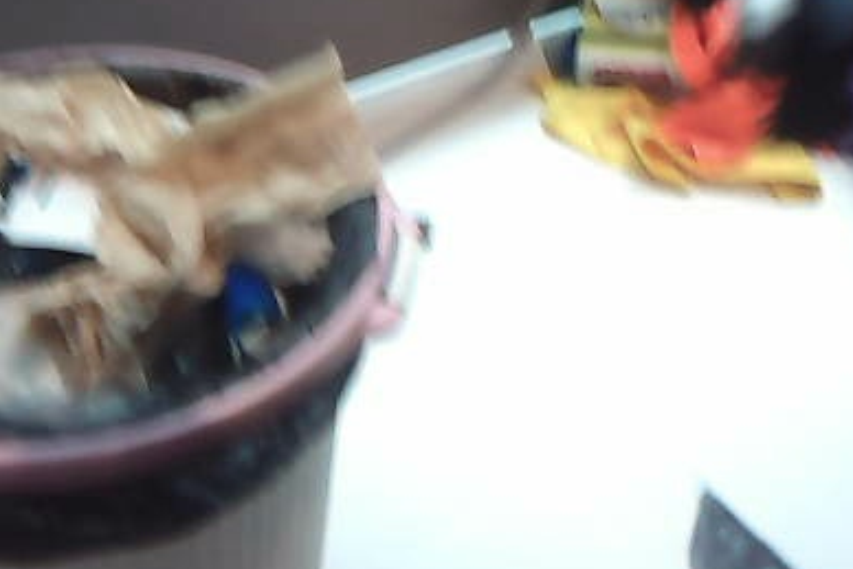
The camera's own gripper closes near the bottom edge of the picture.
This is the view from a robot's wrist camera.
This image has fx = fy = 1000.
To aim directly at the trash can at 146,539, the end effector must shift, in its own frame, down.
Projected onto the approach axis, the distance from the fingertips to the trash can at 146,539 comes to 0.16 meters.
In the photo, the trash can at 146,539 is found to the left of the gripper.
